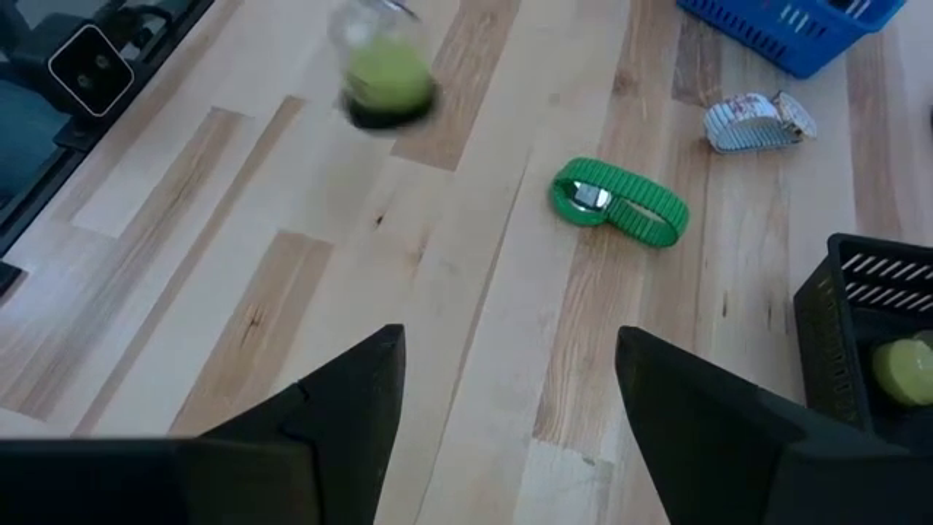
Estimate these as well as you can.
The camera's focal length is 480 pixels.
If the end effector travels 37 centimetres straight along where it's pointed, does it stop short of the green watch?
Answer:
no
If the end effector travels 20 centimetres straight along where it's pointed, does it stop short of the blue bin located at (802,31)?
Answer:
yes
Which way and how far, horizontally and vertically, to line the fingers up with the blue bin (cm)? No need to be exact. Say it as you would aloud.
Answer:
twenty-three centimetres to the right; nine centimetres up
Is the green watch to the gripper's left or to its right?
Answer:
right
